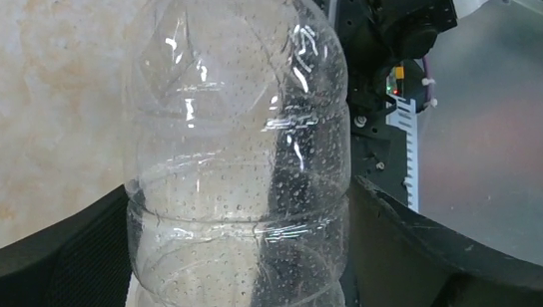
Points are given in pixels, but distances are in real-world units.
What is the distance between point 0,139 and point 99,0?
0.562 ft

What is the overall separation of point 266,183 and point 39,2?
1.287 feet

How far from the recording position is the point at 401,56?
1.415 feet

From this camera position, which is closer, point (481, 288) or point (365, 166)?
point (481, 288)

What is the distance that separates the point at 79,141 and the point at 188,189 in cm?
29.8

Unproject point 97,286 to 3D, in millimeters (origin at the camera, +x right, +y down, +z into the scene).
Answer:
(-41, 31, 100)

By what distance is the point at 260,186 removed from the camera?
0.101m

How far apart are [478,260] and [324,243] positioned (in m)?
0.038

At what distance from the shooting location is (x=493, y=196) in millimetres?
528

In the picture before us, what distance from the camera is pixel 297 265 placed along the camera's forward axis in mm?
108

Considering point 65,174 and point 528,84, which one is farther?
point 528,84

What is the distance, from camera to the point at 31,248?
0.084 meters

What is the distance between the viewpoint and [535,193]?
1.841 feet

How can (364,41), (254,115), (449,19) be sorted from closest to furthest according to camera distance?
(254,115)
(449,19)
(364,41)

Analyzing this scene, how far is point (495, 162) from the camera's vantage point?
21.77 inches

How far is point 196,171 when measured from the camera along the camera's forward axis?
9.9 cm

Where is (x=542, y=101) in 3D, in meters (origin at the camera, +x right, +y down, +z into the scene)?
(0.394, -0.077, 0.646)
